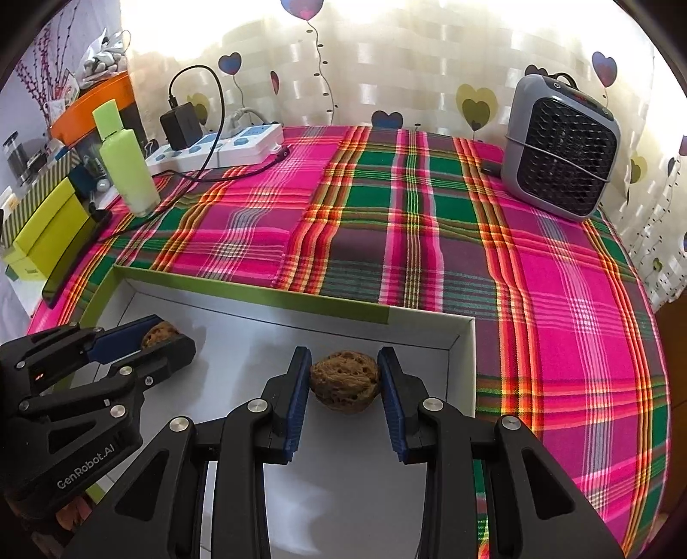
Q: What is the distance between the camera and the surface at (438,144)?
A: Around 28 cm.
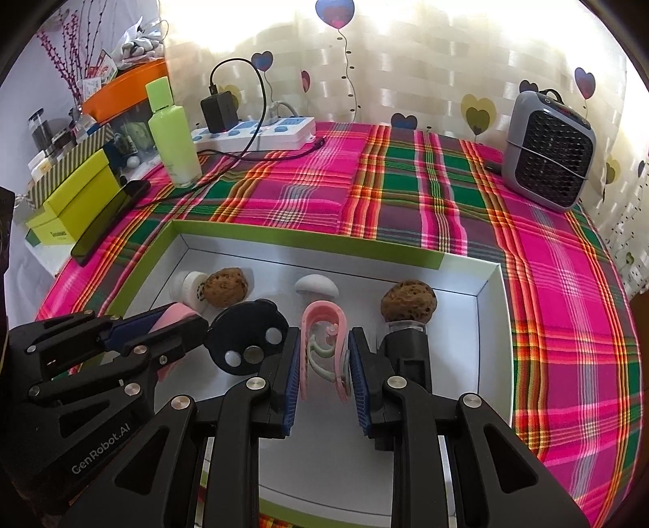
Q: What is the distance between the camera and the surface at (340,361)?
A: Around 11 cm.
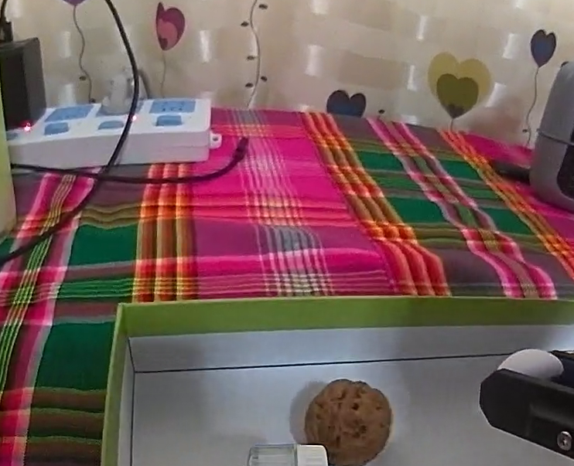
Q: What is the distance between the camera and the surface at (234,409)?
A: Around 16 cm.
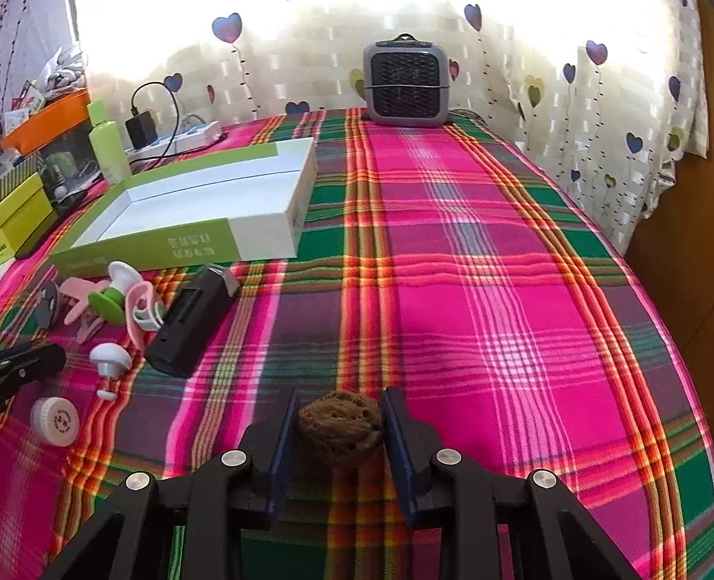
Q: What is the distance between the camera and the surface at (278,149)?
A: Around 29 cm.
